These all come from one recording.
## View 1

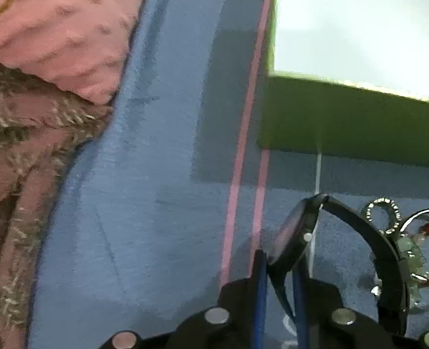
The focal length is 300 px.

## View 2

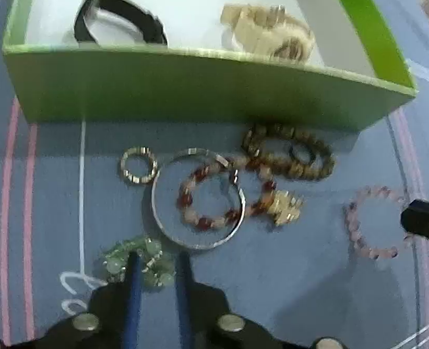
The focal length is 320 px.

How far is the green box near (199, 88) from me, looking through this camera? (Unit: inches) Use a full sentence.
In this image, the depth of the green box near (199, 88) is roughly 6.7 inches.
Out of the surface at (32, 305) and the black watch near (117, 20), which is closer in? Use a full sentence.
Of the surface at (32, 305) and the black watch near (117, 20), nearest the camera position is the surface at (32, 305).
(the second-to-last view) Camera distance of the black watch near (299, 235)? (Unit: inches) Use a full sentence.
Measured from the camera, the black watch near (299, 235) is 3.8 inches away.
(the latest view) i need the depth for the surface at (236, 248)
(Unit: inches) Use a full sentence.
The range from the camera to the surface at (236, 248) is 7.7 inches.
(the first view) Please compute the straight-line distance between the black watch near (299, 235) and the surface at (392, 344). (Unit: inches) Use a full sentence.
The black watch near (299, 235) and the surface at (392, 344) sit about 1.9 inches from each other.
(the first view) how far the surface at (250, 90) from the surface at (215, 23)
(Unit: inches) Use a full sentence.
The surface at (250, 90) and the surface at (215, 23) are 2.5 inches apart.
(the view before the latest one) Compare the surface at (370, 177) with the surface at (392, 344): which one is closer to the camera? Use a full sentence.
Checking the surface at (370, 177) against the surface at (392, 344), the one with less depth is the surface at (392, 344).
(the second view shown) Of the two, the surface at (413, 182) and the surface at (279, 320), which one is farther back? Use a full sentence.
As for the surface at (413, 182) and the surface at (279, 320), the farther away is the surface at (413, 182).
